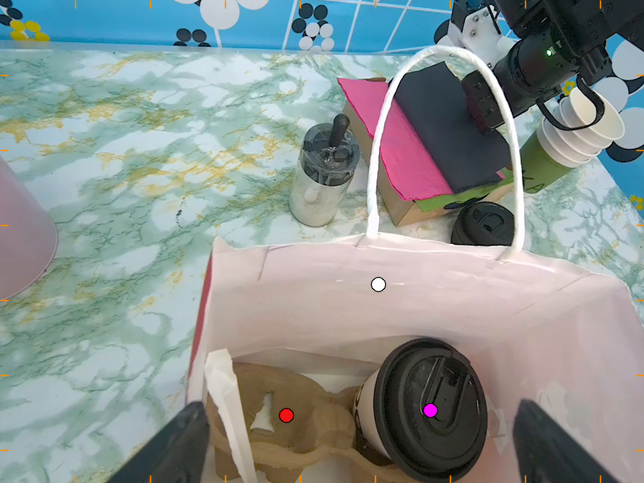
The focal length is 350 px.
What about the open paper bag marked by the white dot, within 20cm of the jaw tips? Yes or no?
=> Yes.
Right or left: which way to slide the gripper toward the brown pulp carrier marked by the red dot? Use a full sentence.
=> With the gripper as reference, the brown pulp carrier marked by the red dot sits to the left.
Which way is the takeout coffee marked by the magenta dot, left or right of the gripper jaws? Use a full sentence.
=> To grasp the takeout coffee marked by the magenta dot, the jaws have to slide right.
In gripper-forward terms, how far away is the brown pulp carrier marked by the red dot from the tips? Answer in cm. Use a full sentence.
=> The gripper's remaining advance to be level with the brown pulp carrier marked by the red dot is 15.1cm.
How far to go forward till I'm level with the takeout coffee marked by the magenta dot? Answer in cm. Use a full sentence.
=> For the fingertips to be even with the takeout coffee marked by the magenta dot, the arm must advance 9.9cm.
